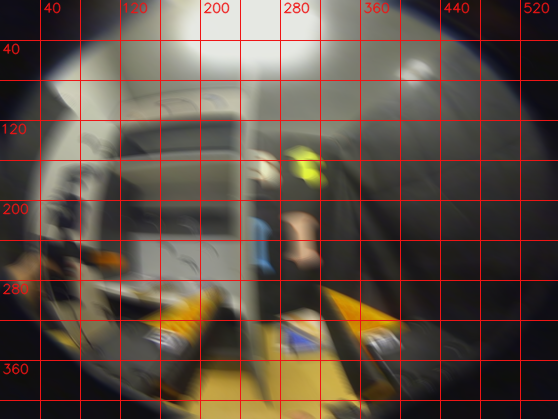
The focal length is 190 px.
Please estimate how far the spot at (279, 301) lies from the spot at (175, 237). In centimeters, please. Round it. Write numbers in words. seventy-six centimetres
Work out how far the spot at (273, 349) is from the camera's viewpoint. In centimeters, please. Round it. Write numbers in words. fifty-six centimetres
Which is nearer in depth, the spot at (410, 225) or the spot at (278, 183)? the spot at (410, 225)
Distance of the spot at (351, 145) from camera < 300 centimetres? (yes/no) yes
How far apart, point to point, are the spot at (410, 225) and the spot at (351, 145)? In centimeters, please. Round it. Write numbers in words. seventy-four centimetres
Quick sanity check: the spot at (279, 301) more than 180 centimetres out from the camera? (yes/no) no
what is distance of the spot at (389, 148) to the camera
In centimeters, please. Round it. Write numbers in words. seventy-nine centimetres
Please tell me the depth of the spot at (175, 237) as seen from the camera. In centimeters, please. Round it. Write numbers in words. sixty-seven centimetres
